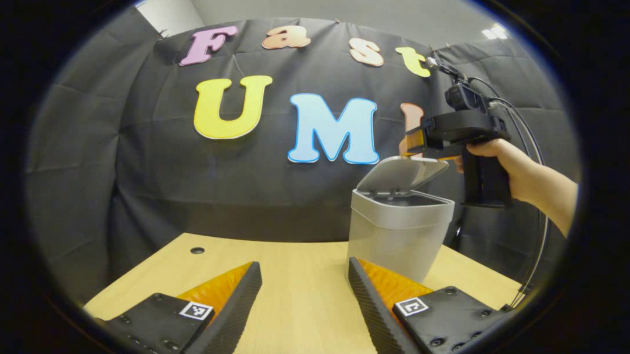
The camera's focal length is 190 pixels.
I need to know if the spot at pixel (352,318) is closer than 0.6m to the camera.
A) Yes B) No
A) Yes

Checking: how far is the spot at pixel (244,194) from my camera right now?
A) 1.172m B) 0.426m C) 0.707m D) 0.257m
C) 0.707m

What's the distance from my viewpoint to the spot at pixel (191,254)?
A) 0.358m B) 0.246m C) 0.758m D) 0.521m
D) 0.521m

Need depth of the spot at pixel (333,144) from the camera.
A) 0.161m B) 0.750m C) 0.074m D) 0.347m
B) 0.750m

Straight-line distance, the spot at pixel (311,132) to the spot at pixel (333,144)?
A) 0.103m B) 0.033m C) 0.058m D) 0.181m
A) 0.103m

